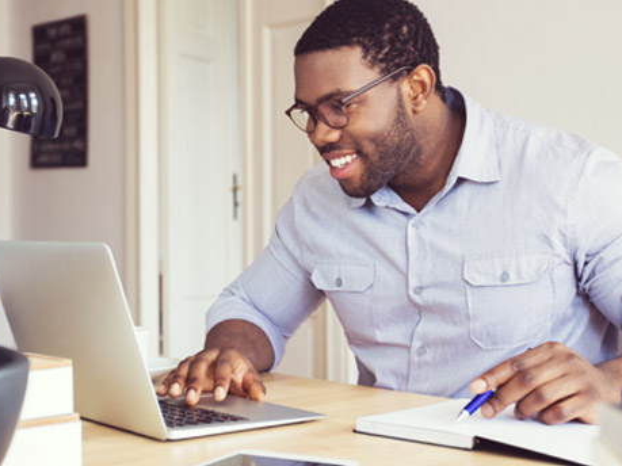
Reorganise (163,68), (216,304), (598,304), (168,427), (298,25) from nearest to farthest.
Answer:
(168,427)
(598,304)
(216,304)
(298,25)
(163,68)

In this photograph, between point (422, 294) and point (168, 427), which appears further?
point (422, 294)

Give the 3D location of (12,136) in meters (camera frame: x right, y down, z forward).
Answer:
(-1.58, -0.51, 4.51)

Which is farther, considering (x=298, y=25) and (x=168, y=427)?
(x=298, y=25)

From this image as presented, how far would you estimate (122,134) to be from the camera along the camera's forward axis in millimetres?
3828

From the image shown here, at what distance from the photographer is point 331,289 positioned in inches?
61.8

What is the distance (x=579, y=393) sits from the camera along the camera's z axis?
96cm

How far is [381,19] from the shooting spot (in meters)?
1.53

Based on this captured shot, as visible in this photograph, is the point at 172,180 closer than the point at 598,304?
No

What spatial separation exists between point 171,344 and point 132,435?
2.86 m

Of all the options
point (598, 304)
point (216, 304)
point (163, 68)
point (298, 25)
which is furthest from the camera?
point (163, 68)

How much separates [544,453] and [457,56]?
1.78 metres

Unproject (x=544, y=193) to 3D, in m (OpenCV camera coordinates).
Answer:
(0.39, -0.07, 1.39)

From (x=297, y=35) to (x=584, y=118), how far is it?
1.26m

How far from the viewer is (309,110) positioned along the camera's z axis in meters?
1.51

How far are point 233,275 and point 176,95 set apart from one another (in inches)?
38.1

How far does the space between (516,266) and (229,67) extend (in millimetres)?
3017

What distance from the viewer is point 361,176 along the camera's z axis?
59.4 inches

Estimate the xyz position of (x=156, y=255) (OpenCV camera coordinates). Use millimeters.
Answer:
(-690, 100, 3785)

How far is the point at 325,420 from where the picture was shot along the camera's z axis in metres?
1.07

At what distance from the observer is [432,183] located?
5.17 feet

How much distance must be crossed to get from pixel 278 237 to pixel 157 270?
2.22m

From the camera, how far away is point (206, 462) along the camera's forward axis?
0.82 m
